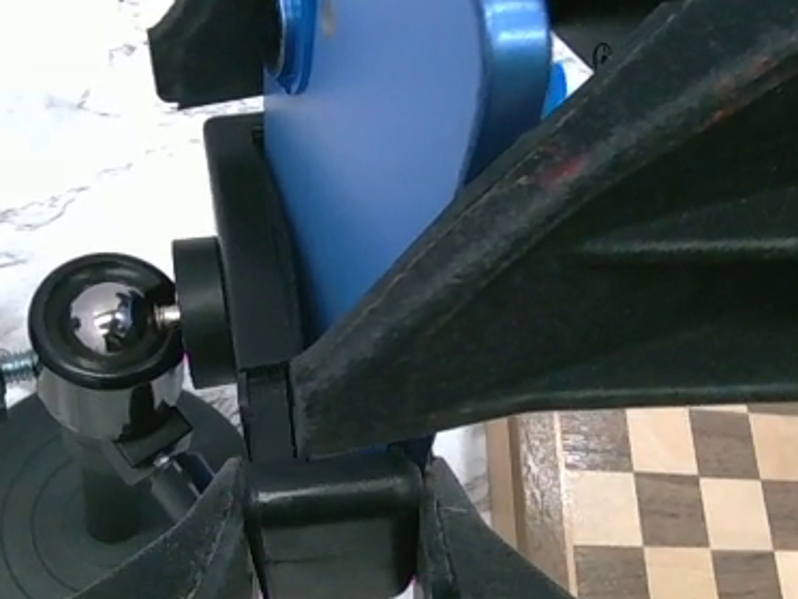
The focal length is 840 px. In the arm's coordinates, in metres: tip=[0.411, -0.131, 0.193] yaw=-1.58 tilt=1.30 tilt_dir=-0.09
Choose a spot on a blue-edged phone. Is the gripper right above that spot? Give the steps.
Blue-edged phone: at (401, 1)
Where the gripper would land: (344, 479)
Error right in the image ≈ -0.014 m (measured in the arm's xy plane; from this camera angle, the point appears right of the landing spot)
Error up in the image ≈ 0.030 m
Image right, in the arm's axes = (cos(yaw), sin(yaw)) = (cos(-1.58), sin(-1.58)) = (-0.009, -1.000)
Image up, in the arm's axes = (-sin(yaw), cos(yaw)) = (1.000, -0.009)
Move = error right × image right + error up × image up = -0.014 × (-0.009, -1.000) + 0.030 × (1.000, -0.009) = (0.030, 0.014) m
Goal = tip + move = (0.411, -0.131) + (0.030, 0.014) = (0.441, -0.117) m
Distance to move = √(0.030² + 0.014²) = 0.033 m
Lined up (within 0.02 m)? 0.033 ≥ 0.02, so no
